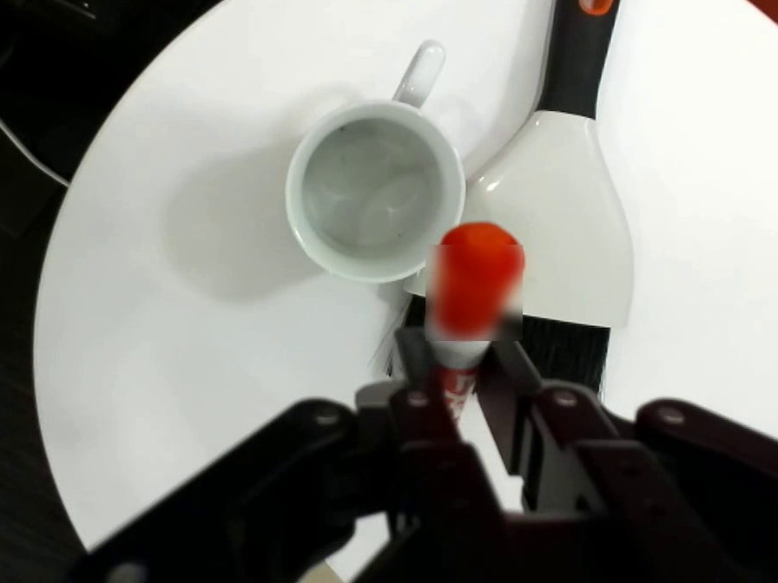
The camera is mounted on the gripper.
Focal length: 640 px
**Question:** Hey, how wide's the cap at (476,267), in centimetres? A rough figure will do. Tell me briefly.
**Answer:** The breadth of the cap at (476,267) is about 2 centimetres.

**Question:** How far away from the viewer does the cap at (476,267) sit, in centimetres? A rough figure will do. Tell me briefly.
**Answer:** Relative to the camera, the cap at (476,267) sits at a depth of 14 centimetres.

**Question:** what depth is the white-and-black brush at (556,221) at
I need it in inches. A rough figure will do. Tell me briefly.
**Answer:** The distance from the camera to the white-and-black brush at (556,221) is 16 inches.

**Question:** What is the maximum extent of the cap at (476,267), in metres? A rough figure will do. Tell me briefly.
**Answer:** At full length, the cap at (476,267) measures close to 0.03 metres.

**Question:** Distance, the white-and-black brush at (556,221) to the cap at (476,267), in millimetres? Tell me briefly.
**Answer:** The straight-line distance between the white-and-black brush at (556,221) and the cap at (476,267) is 306 millimetres.

